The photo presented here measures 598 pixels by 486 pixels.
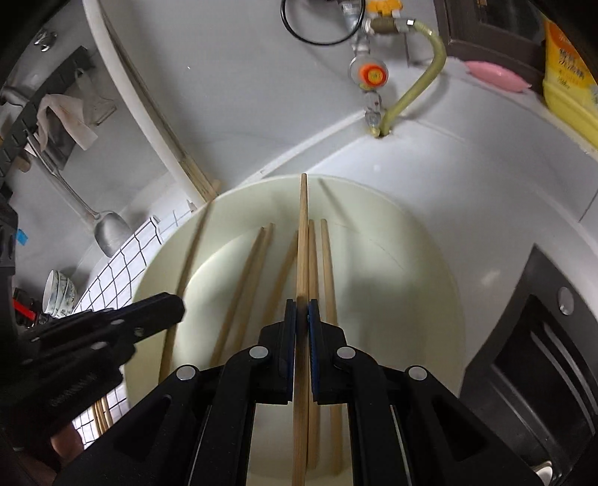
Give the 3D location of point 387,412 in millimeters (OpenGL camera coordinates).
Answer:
(24, -44, -49)

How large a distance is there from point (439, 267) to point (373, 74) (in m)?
0.25

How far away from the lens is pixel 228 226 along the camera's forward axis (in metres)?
0.25

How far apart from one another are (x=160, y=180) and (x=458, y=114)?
58.6 cm

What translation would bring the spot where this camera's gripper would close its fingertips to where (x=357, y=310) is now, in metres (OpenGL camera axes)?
(0.047, -0.011, -0.057)

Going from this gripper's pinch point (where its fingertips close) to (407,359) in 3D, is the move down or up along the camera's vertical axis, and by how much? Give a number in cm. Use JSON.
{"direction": "down", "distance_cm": 4.5}

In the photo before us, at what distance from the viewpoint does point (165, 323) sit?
0.384 feet

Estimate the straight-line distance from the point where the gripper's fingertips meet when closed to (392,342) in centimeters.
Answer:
8.7

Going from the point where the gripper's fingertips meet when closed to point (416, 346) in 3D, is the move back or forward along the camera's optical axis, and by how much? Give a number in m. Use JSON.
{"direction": "forward", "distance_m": 0.026}

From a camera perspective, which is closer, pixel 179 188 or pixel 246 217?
pixel 246 217

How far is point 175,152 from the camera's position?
0.678 feet

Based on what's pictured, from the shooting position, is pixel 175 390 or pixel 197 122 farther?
pixel 197 122

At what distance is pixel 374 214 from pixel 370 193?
21 mm

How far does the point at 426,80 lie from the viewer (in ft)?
0.62

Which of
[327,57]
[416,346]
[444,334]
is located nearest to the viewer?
[444,334]

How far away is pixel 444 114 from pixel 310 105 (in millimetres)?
200

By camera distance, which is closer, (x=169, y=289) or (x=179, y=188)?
(x=169, y=289)

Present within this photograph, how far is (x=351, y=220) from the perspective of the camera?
22.0 centimetres

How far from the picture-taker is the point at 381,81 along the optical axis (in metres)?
0.22

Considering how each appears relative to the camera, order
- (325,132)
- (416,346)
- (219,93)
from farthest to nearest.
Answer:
(325,132) > (219,93) > (416,346)

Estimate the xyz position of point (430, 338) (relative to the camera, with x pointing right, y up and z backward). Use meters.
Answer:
(0.100, -0.065, -0.148)

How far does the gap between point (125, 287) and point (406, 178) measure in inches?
19.56

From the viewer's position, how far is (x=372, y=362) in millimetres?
72

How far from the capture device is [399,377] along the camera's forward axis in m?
0.07

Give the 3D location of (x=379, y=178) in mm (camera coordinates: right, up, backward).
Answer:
(111, 105, -295)

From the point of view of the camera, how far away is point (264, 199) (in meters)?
0.24

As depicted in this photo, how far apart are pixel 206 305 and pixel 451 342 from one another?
22.8cm
